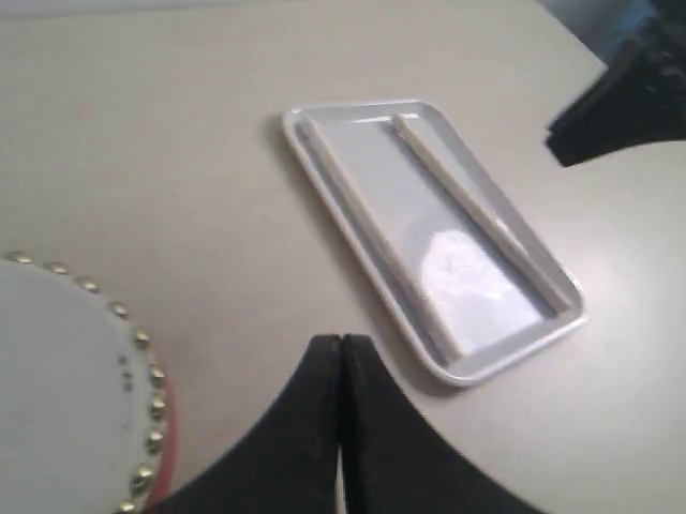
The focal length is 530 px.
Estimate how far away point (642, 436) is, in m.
0.411
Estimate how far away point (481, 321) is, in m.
0.416
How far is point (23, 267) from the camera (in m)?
0.192
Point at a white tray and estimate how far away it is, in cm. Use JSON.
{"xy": [477, 295], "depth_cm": 43.1}
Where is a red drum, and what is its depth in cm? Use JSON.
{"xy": [89, 436], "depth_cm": 16.9}
